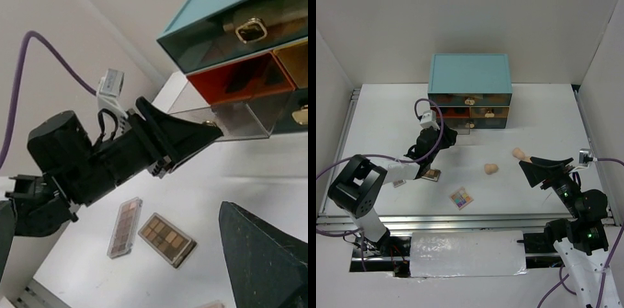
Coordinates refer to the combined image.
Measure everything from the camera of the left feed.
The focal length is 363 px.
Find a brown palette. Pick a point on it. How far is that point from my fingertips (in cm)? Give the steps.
Where the fingertips would meet: pixel (115, 209), depth ≈ 14.9 cm
Brown palette: pixel (165, 239), depth ≈ 59.6 cm
Forward = object depth - fingertip depth = 59.6 - 14.9 = 44.7 cm
Right of the fingertips ≈ 6.6 cm
Down from the fingertips ≈ 10.7 cm
Total distance = √(forward² + right² + down²) = √(44.7² + 6.6² + 10.7²) = 46.4 cm
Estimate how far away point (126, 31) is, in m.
1.060
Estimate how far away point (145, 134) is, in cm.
44.7
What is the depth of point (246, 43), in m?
0.468
